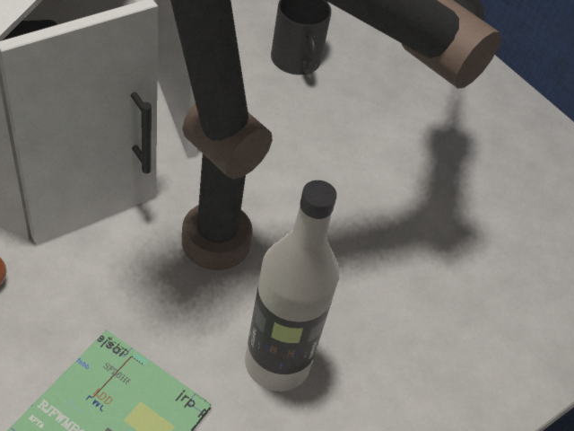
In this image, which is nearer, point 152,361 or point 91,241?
point 152,361

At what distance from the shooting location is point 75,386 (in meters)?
0.89

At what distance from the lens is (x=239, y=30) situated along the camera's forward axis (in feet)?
4.29

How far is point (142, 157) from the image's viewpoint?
0.95 meters

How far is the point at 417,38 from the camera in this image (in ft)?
2.57

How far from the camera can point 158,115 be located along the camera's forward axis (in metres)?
1.17

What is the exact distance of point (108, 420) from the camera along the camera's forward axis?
0.87 m

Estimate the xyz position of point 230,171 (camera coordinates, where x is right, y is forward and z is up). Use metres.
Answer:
(-0.060, 0.871, 0.047)

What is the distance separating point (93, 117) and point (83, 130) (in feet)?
0.07

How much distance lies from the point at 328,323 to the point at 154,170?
0.936 feet

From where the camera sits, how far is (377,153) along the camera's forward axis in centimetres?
117.7

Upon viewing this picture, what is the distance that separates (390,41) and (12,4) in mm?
685

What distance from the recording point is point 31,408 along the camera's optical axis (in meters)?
0.87

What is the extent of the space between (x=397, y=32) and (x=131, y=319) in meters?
0.45

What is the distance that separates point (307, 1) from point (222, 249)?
0.45 meters

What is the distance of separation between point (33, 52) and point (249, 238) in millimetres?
351

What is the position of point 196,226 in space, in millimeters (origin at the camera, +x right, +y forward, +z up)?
(-110, 1014, -14)

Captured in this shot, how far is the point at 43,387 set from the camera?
896mm

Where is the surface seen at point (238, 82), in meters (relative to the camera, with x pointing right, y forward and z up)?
(-0.047, 0.795, 0.127)
